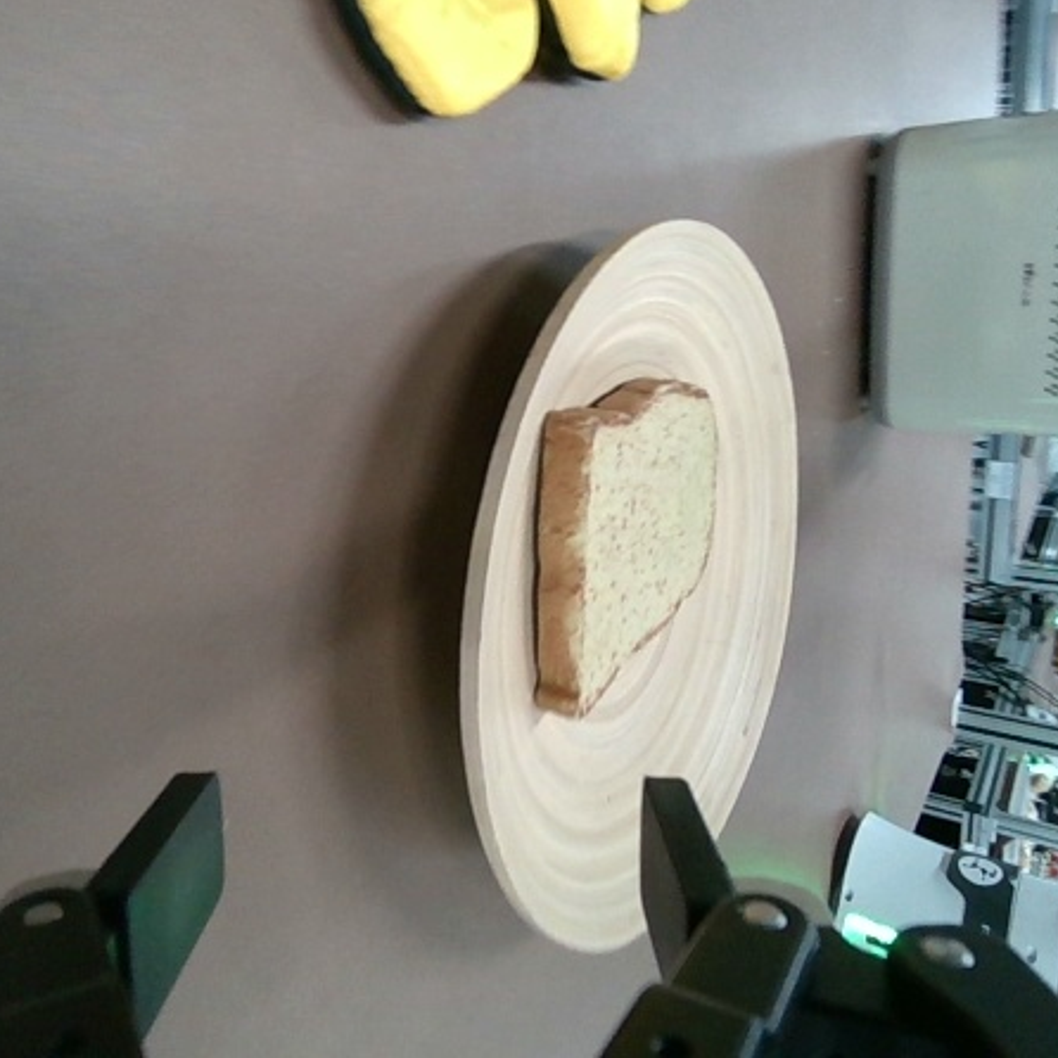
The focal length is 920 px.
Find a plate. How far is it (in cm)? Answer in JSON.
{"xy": [672, 304], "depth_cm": 38.9}
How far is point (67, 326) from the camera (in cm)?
20.9
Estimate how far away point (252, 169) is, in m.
0.246
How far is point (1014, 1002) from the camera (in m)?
0.094
